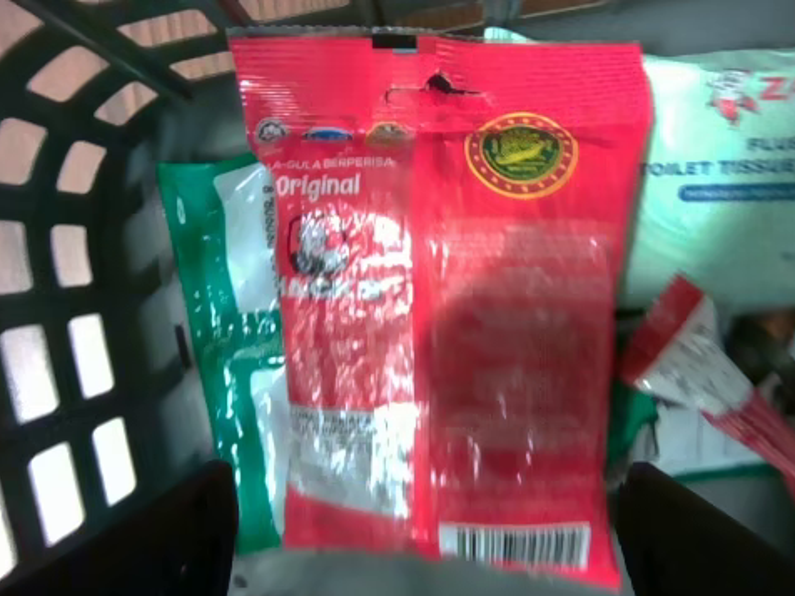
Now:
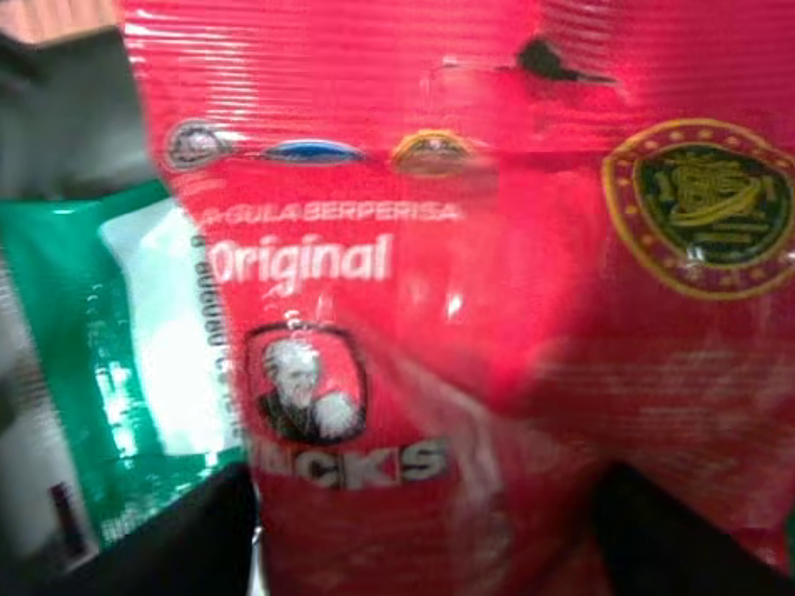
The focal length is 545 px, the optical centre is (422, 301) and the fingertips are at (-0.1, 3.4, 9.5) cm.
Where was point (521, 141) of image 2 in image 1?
[431, 126]
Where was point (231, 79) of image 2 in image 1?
[286, 98]
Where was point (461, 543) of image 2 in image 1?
[393, 333]
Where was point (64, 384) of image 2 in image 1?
[187, 270]
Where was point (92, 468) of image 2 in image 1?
[198, 318]
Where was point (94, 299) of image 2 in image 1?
[207, 220]
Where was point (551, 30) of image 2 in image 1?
[445, 69]
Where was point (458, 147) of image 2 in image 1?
[399, 130]
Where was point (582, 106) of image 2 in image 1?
[462, 107]
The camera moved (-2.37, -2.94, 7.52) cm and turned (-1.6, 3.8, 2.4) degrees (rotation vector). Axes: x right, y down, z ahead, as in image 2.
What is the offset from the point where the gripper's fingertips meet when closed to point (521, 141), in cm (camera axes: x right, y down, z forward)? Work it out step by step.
Match in image 1: (431, 126)
Lens distortion: small
Corrected for the turn = (431, 126) rotated by (1.6, -3.8, -2.4) degrees = (387, 109)
Shift in x = 387 − 521 = -134 px
Pixels from centre = 387 − 422 = -35 px
Depth = (focal length × move right − pixels from centre × move ahead) / shift = (545 × (-2.37) − (-35) × 7.52) / (-134) = (-1291.65 − (-263.2)) / (-134) = -1028.45 / (-134) = 7.7 cm
Right of the camera = (x − centre x) × depth / focal length = (521 − 422) × 7.7 / 545 = 1.4 cm
Down from the camera = (y − centre y) × depth / focal length = (141 − 301) × 7.7 / 545 = -2.3 cm
Offset = (right, down, depth) − fingertips = (1.4, -2.3, 7.7) − (-0.1, 3.4, 9.5) = (1.5, -5.7, -1.8) cm
Would the fingertips close on that exact spot? no
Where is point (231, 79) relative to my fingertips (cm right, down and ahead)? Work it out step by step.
Match in image 1: (286, 98)
Lens distortion: small
Corrected for the turn = (286, 98) rotated by (1.6, -3.8, -2.4) degrees = (236, 83)
Shift in x = 236 − 231 = 5 px, too small to triangulate
Depth by eye ≈ 7.5 cm
Right of the camera = (x − centre x) × depth / focal length = (231 − 422) × 7.5 / 545 = -2.6 cm
Down from the camera = (y − centre y) × depth / focal length = (79 − 301) × 7.5 / 545 = -3.1 cm
Offset = (right, down, depth) − fingertips = (-2.6, -3.1, 7.5) − (-0.1, 3.4, 9.5) = (-2.5, -6.5, -2.0) cm
Would the fingertips close on that exact spot? no
